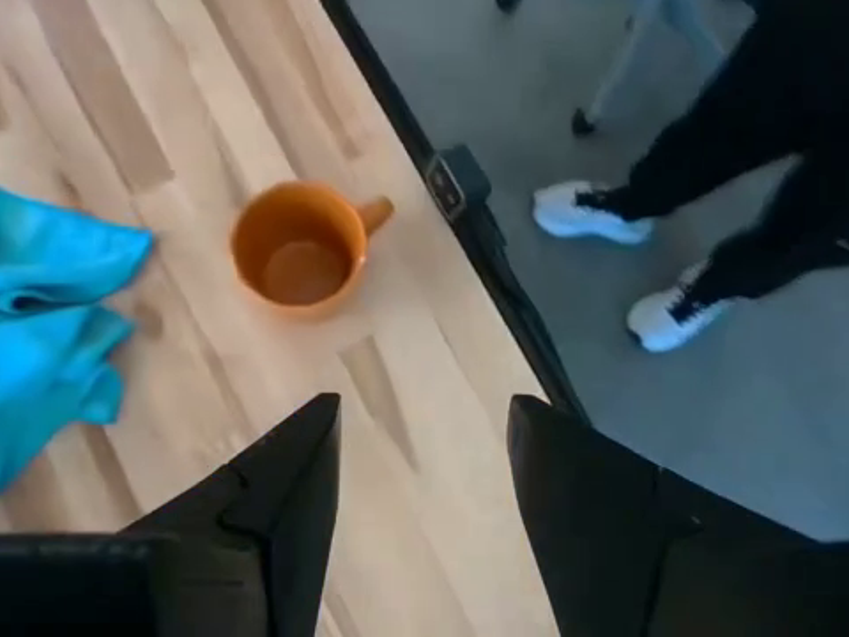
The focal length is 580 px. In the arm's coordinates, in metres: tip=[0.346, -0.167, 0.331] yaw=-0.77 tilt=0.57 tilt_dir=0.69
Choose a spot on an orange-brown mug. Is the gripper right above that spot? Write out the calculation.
Orange-brown mug: at (301, 230)
Going straight down, the gripper lands at: (364, 442)
Offset right in the image ~ -0.053 m
Offset up in the image ~ 0.163 m
Image right, in the arm's axes = (cos(yaw), sin(yaw)) = (cos(-0.77), sin(-0.77)) = (0.718, -0.696)
Image up, in the arm's axes = (-sin(yaw), cos(yaw)) = (0.696, 0.718)
Move = offset right * image right + offset up * image up = -0.053 * (0.718, -0.696) + 0.163 * (0.696, 0.718) = (0.075, 0.154) m
New position = tip + move = (0.346, -0.167) + (0.075, 0.154) = (0.421, -0.013) m
Length of the move = sqrt(0.075**2 + 0.154**2) = 0.171 m
Lined up (within 0.02 m)? 0.171 >= 0.02, so no
